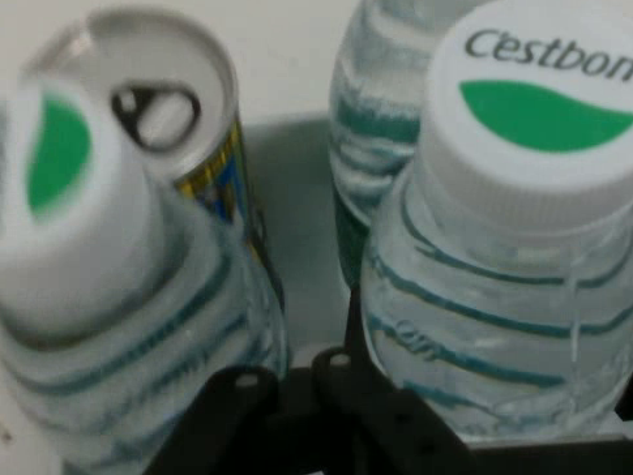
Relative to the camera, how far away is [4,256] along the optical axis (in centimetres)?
12.4

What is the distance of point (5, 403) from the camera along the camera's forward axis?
303 mm

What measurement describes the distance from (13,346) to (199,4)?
278mm

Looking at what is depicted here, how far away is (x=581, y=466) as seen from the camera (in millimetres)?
111

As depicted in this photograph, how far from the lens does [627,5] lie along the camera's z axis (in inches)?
14.85

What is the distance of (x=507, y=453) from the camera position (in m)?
0.115

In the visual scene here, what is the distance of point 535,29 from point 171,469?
0.274 ft

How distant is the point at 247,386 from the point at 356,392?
0.064 feet

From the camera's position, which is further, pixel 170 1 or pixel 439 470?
pixel 170 1

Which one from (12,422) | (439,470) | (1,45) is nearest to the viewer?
(439,470)

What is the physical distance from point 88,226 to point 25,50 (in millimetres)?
291

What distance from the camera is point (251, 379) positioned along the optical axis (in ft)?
0.459

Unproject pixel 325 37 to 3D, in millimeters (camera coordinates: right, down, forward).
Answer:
(4, -97, 382)

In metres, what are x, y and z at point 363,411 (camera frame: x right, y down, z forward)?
(0.007, 0.026, 0.118)

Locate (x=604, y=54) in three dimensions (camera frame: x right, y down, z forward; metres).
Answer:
(0.042, -0.027, 0.113)

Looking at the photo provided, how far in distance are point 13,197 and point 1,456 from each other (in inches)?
7.84

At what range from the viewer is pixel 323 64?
374 millimetres

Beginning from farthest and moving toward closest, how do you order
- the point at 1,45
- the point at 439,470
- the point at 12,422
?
the point at 1,45 → the point at 12,422 → the point at 439,470

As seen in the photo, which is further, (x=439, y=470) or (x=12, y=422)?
(x=12, y=422)

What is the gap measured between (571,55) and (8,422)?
0.846 ft

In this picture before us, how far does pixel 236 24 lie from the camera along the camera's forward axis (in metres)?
0.388

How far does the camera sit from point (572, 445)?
11.6cm
